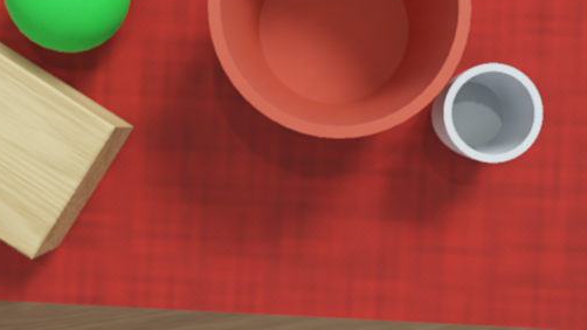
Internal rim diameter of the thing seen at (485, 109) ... 2.8 centimetres
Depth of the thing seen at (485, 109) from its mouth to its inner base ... 3.7 centimetres
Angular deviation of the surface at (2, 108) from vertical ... 90 deg
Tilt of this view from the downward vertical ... 3 deg
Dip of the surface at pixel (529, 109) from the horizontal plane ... 89 deg
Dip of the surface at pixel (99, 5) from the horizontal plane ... 50 deg
